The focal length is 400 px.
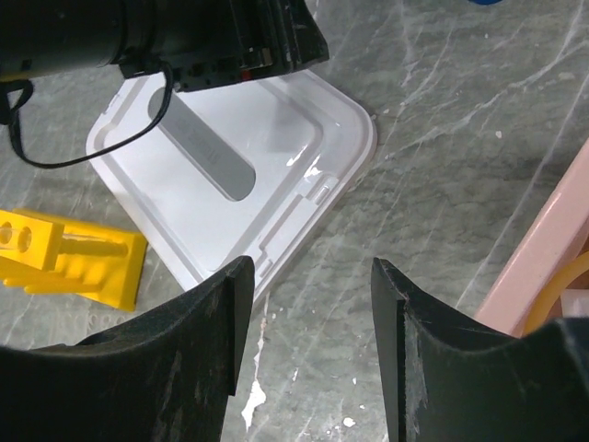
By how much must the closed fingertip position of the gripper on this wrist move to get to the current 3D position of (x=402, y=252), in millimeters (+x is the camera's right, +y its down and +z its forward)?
(71, 5, 131)

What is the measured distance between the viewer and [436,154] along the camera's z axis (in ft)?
0.913

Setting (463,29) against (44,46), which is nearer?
(44,46)

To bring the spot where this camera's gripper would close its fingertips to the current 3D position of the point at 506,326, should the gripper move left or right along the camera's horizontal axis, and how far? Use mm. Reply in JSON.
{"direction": "right", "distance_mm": 58}

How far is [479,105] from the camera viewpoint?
268 millimetres

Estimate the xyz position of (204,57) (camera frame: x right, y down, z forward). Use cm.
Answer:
(-5.1, -9.3, 23.1)

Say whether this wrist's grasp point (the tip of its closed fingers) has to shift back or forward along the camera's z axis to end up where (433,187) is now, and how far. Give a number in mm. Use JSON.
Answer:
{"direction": "forward", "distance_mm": 126}

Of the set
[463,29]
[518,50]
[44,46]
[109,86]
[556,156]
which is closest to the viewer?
[44,46]

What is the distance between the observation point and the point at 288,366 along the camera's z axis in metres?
0.312

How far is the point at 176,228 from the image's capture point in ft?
1.297

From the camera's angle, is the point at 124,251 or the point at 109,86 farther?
the point at 109,86

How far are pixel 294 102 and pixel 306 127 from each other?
27 millimetres

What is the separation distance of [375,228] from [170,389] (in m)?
0.236

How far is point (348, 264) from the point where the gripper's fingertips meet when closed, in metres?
0.155

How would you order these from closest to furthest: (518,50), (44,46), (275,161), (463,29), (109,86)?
(44,46)
(518,50)
(463,29)
(275,161)
(109,86)

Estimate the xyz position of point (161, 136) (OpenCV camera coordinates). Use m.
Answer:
(-0.137, -0.087, 0.426)

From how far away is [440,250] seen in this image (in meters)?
0.267

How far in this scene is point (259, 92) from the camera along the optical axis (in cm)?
36.8

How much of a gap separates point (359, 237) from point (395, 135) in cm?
8.1

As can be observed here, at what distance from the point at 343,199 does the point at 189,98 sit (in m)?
0.206

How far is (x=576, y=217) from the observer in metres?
0.111

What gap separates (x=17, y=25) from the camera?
14.9 cm

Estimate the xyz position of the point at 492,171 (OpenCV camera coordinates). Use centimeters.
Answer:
(13.3, -3.3, 25.7)

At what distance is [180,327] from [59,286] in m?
0.363

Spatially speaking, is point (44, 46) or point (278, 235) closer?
point (44, 46)

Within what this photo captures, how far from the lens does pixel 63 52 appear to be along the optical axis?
0.166m

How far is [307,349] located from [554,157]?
0.714 feet
